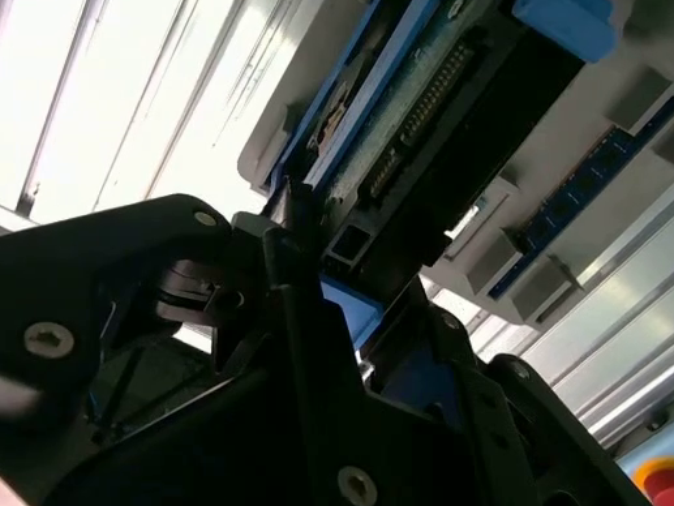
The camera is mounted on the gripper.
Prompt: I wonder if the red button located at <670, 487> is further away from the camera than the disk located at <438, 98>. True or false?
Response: True

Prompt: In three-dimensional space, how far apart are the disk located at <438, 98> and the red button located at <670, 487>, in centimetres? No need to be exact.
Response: 37cm

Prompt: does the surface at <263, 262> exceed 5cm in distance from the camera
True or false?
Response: True

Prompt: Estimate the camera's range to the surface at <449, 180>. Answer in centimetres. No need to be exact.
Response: 11cm

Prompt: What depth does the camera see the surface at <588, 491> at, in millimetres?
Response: 96mm

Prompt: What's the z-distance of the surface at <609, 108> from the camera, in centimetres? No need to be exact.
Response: 27cm

